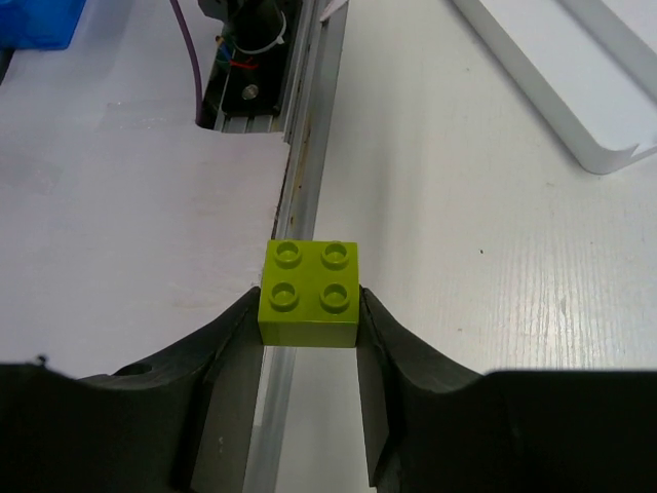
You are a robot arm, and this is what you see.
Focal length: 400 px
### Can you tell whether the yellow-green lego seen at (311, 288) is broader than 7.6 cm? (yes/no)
No

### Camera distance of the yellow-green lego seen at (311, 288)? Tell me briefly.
Depth: 12.9 cm.

